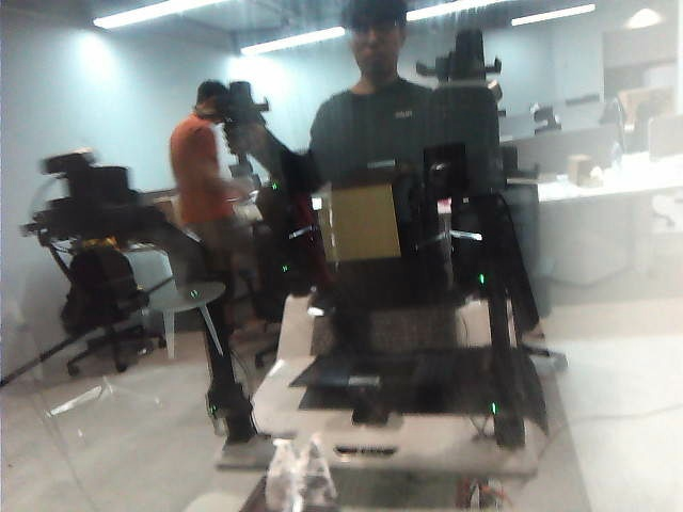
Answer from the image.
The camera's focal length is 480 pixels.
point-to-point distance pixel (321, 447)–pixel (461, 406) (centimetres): 33.7
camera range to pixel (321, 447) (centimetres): 109.2
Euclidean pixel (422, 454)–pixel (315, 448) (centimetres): 23.4
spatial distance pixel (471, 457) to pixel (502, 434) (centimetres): 8.4
